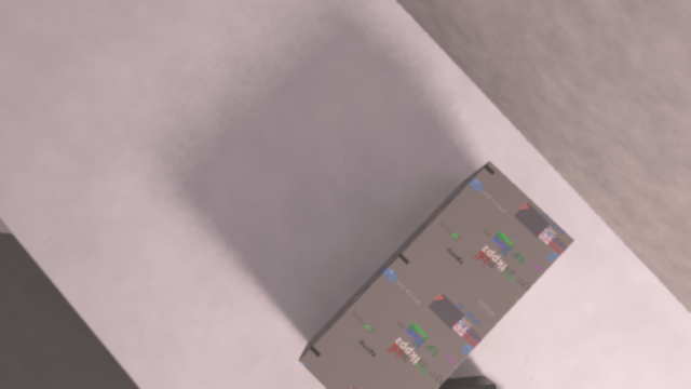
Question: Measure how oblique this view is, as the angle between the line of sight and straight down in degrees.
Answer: 7°

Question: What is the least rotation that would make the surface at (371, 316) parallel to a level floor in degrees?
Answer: 0°

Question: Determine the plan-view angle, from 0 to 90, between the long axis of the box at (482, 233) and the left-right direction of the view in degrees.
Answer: 46°

